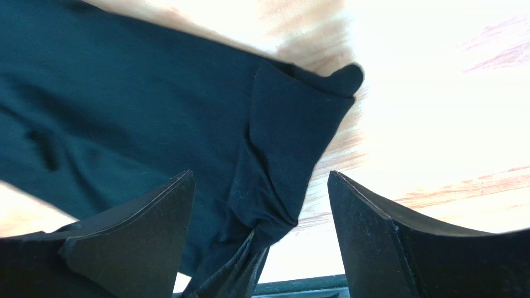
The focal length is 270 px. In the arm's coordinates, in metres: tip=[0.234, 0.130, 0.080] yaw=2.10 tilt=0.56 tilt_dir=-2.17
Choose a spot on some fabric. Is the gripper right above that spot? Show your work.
Fabric: at (138, 104)
Spot straight below the gripper: (282, 142)
Gap right in the picture: about -0.123 m
Gap up in the picture: about 0.025 m
Picture right, in the arm's axes = (cos(yaw), sin(yaw)) = (cos(2.10), sin(2.10)) = (-0.505, 0.863)
Picture up, in the arm's axes = (-sin(yaw), cos(yaw)) = (-0.863, -0.505)
Move = gap right * picture right + gap up * picture up = -0.123 * (-0.505, 0.863) + 0.025 * (-0.863, -0.505) = (0.041, -0.119) m
New position = tip + move = (0.234, 0.130) + (0.041, -0.119) = (0.275, 0.011) m
Distance to move = sqrt(0.041^2 + (-0.119)^2) = 0.126 m
Lined up (within 0.02 m)? 0.126 >= 0.02, so no
